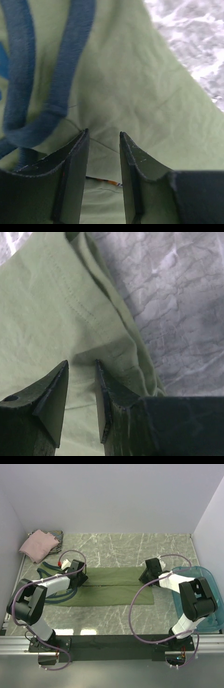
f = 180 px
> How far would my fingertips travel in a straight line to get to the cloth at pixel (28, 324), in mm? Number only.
62
